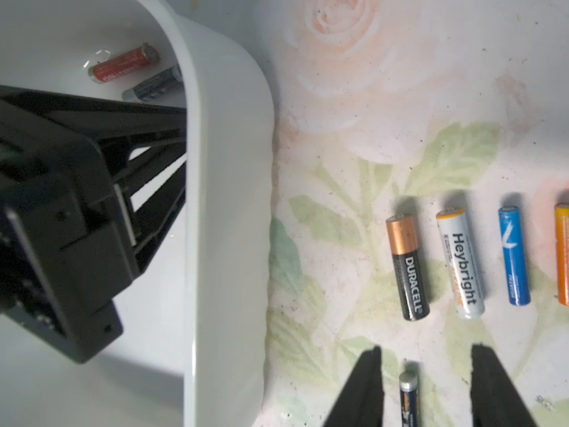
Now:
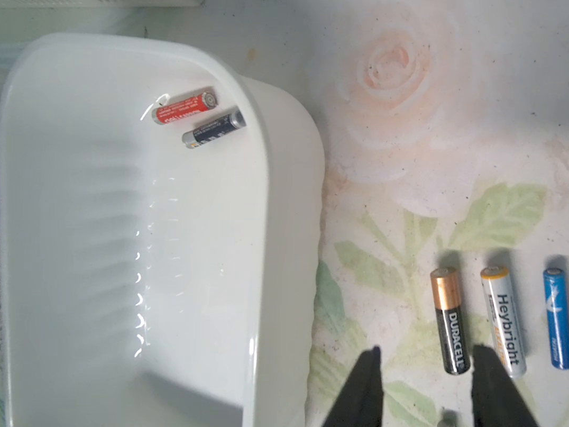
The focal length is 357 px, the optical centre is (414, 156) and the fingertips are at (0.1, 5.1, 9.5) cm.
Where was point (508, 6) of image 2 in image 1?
out of view
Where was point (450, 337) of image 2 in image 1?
[407, 283]
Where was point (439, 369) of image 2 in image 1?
[399, 320]
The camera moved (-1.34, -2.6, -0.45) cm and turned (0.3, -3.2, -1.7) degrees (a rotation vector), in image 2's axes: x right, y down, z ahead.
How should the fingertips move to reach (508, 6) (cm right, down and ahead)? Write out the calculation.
Same point in image 1: out of view, so can't triangulate
Estimated depth ≈ 17.2 cm
Right of the camera ≈ 4.5 cm
Down from the camera ≈ -6.7 cm
Offset = (right, down, depth) − fingertips = (4.5, -6.7, 17.2) − (0.1, 5.1, 9.5) = (4.4, -11.8, 7.7) cm
Between the fingers? no
